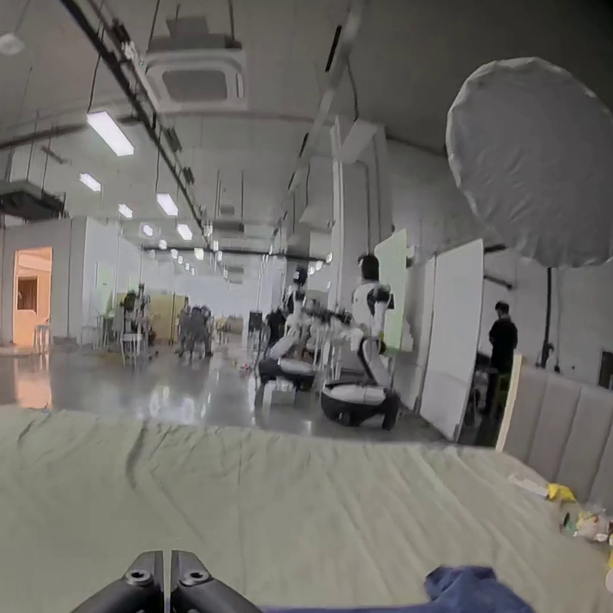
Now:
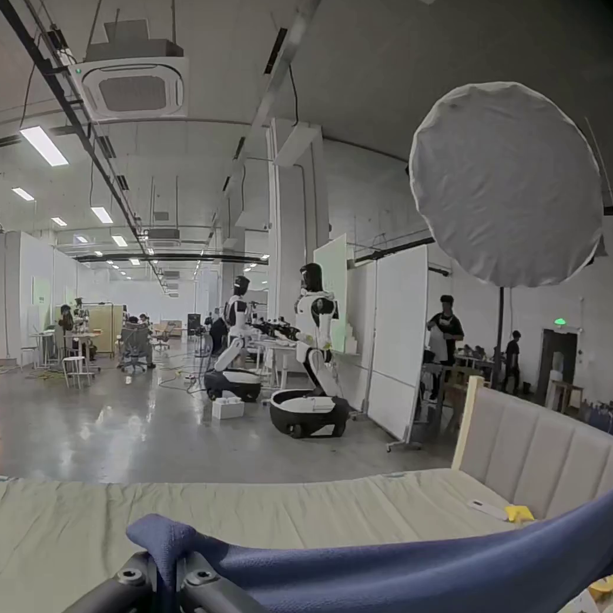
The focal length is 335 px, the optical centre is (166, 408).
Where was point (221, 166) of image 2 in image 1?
[286, 163]
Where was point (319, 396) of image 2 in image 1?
[370, 386]
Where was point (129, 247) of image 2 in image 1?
[193, 239]
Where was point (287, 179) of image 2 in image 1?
[351, 176]
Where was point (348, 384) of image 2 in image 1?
[402, 381]
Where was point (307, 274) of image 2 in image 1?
[364, 263]
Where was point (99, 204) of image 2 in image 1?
[164, 192]
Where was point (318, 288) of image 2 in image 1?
[374, 278]
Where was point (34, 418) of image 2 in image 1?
[88, 388]
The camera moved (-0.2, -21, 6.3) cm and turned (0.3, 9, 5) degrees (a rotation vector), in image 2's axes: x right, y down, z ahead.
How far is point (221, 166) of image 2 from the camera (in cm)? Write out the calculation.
In image 1: (286, 163)
Lens distortion: too large to triangulate
Estimated depth ≈ 585.7 cm
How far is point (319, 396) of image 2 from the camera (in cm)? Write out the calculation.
In image 1: (370, 386)
Lens distortion: too large to triangulate
Estimated depth ≈ 293.9 cm
